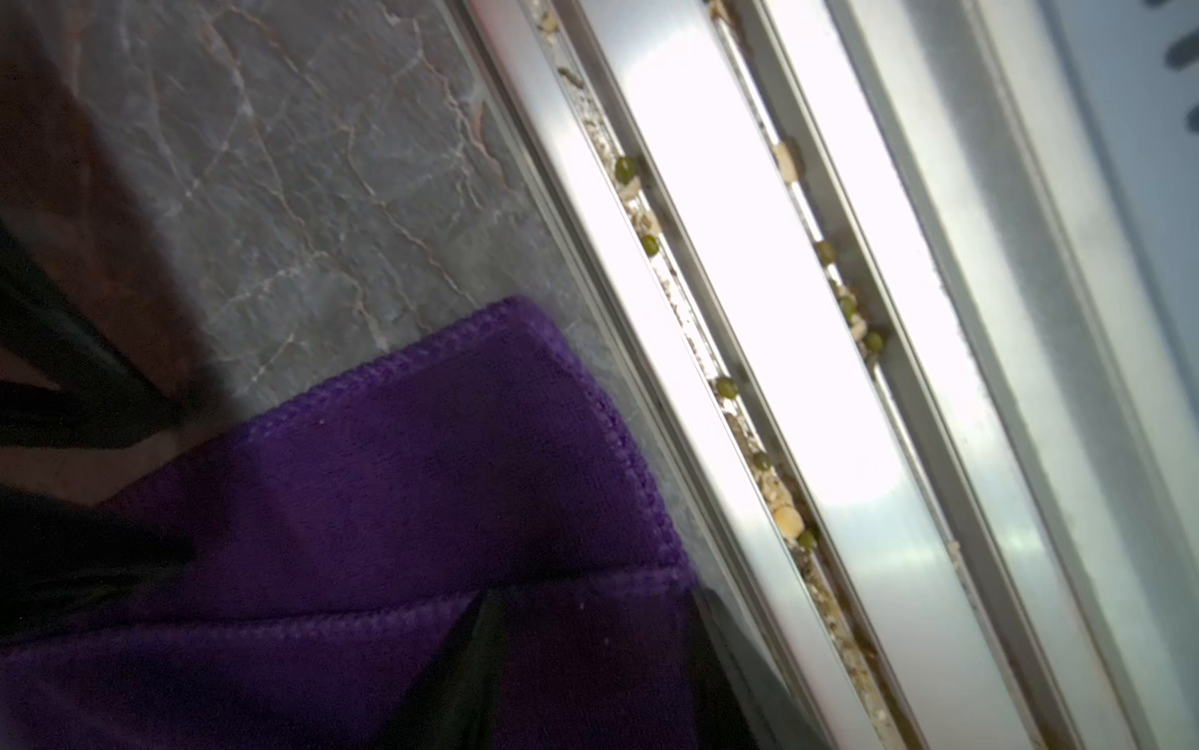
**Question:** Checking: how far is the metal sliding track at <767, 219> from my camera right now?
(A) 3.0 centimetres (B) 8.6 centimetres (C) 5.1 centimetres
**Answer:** B

